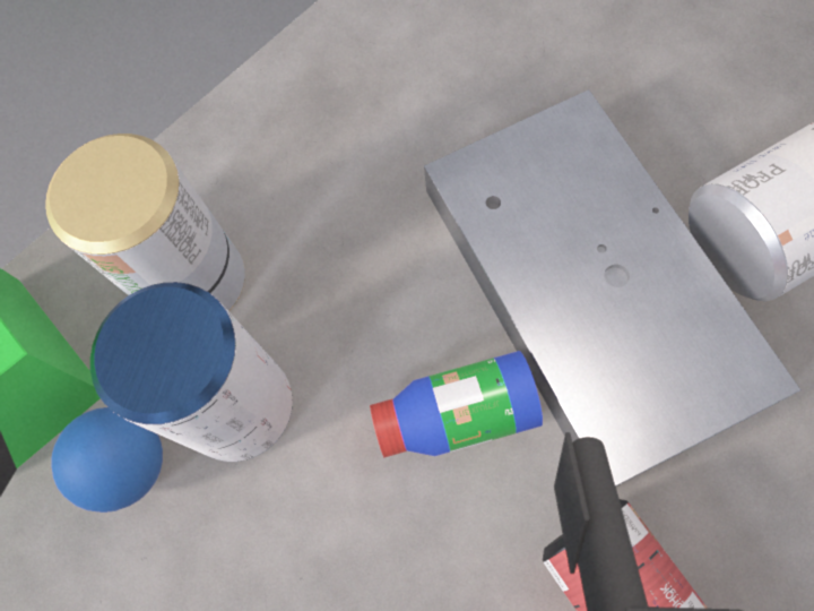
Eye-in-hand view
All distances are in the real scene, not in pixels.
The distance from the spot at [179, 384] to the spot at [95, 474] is 3.9 inches.
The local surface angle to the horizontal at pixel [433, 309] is 0°.
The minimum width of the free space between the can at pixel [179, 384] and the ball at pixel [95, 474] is 0.4 inches.
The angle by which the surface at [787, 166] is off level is 24°.
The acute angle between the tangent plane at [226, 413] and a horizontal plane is 90°.
